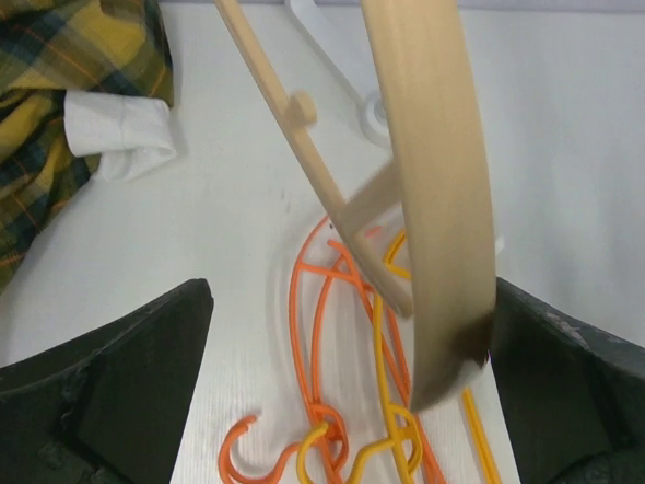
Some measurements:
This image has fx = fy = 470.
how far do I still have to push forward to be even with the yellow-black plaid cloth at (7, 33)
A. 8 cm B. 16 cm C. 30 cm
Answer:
C. 30 cm
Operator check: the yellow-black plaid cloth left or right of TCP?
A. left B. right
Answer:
A. left
